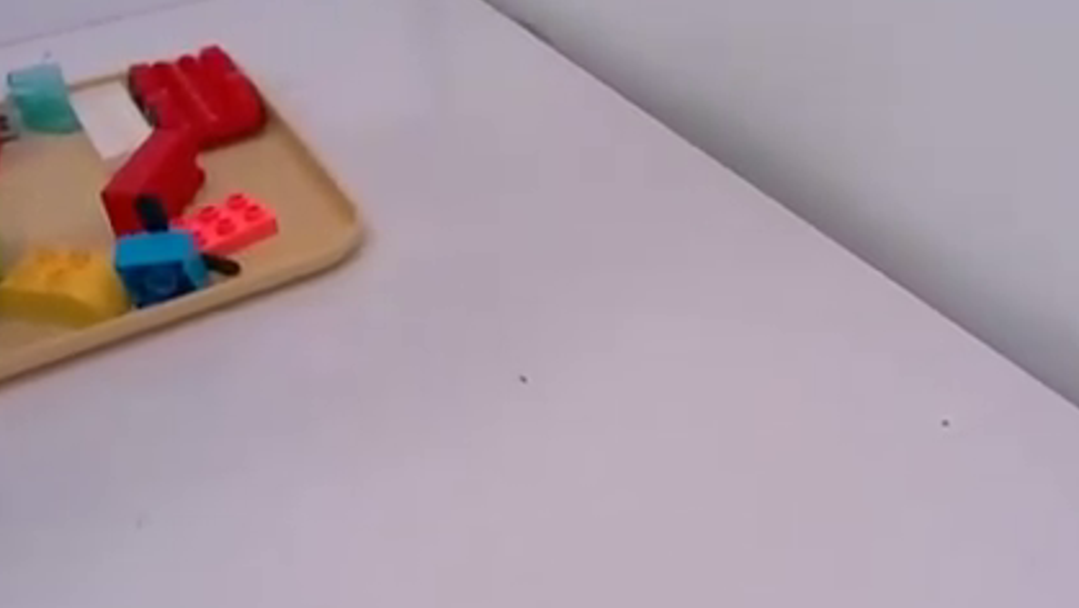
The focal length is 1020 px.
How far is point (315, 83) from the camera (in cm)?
65.5
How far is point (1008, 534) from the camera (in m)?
0.36
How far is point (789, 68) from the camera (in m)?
0.53
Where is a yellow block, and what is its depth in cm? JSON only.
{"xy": [57, 284], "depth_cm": 45.2}
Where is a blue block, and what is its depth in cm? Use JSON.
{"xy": [42, 99], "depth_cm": 59.0}
